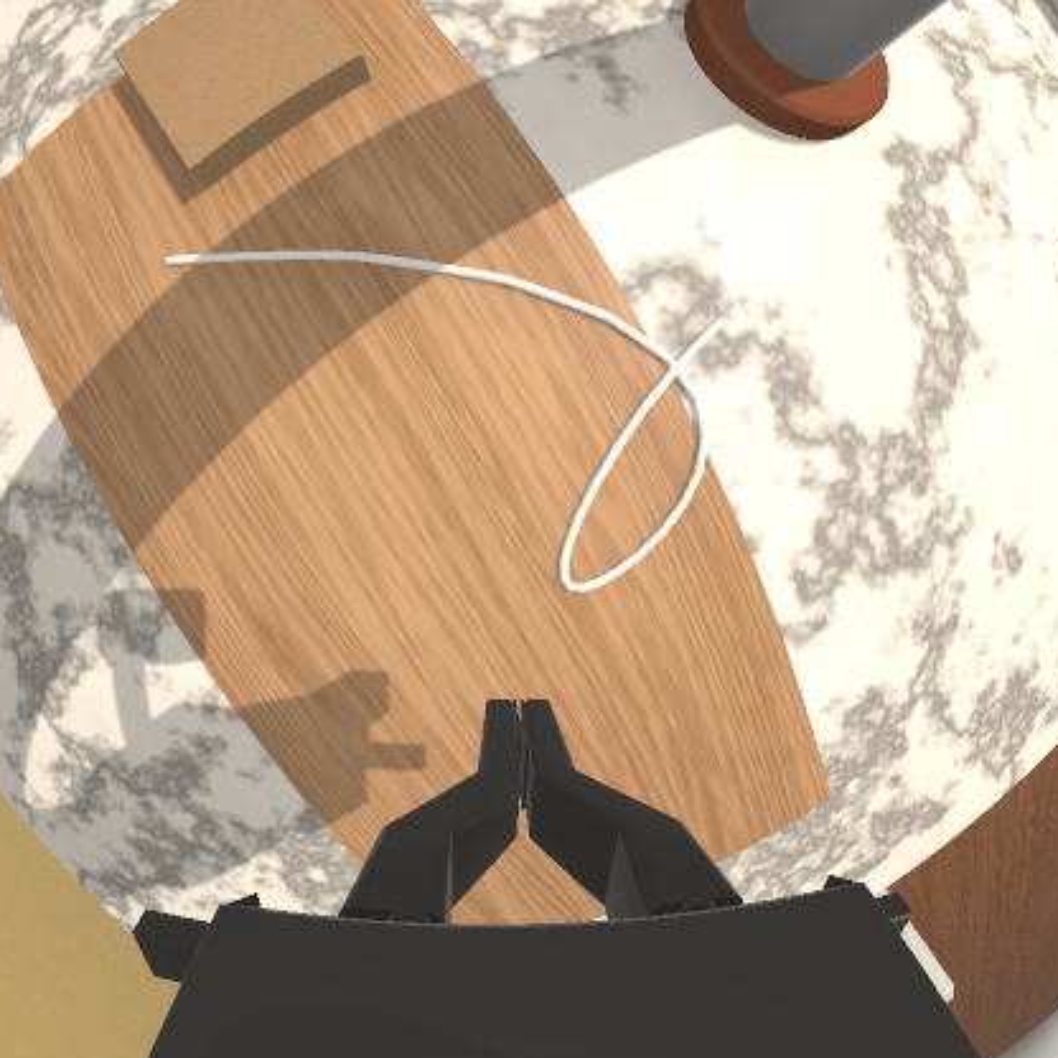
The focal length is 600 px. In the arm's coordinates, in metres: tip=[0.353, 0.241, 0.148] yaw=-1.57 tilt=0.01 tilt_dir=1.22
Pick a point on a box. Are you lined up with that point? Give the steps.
Box: pixel (240, 64)
Going straight down, the gripper lands at: (502, 606)
Gap right in the image ≈ -0.097 m
Gap up in the image ≈ 0.208 m
Image right, in the arm's axes = (cos(yaw), sin(yaw)) = (cos(-1.57), sin(-1.57)) = (0.001, -1.000)
Image up, in the arm's axes = (-sin(yaw), cos(yaw)) = (1.000, 0.001)
Move = gap right × image right + gap up × image up = -0.097 × (0.001, -1.000) + 0.208 × (1.000, 0.001) = (0.208, 0.097) m
Goal = tip + move = (0.353, 0.241) + (0.208, 0.097) = (0.561, 0.338) m
Distance to move = √(0.208² + 0.097²) = 0.230 m
Lined up (within 0.02 m)? 0.230 ≥ 0.02, so no
